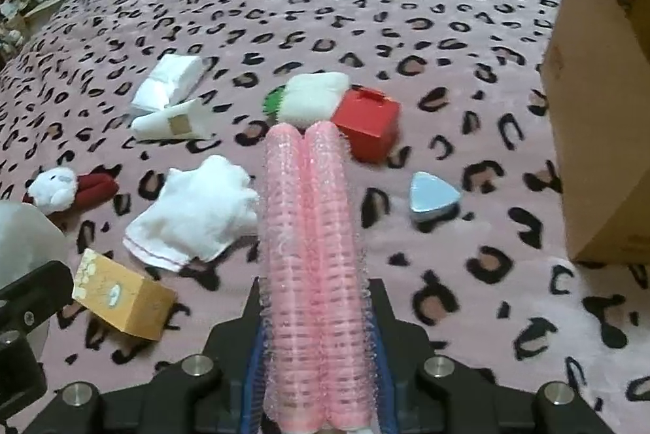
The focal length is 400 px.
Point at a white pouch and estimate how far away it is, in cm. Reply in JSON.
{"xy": [168, 123], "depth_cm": 41.1}
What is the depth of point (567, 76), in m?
0.304
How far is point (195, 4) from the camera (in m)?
0.678
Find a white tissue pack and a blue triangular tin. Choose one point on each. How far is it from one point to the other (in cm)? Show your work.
White tissue pack: at (168, 77), depth ≈ 47.4 cm
Blue triangular tin: at (433, 195), depth ≈ 32.0 cm
Offset in the image plane ≈ 31.7 cm
Depth offset = 47.4 - 32.0 = 15.4 cm
Distance = √(offset in the image plane² + depth offset²) = √(31.7² + 15.4²) = 35.2 cm
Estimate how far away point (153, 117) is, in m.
0.420
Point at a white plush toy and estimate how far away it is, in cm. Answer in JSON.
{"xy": [60, 188], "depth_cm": 36.3}
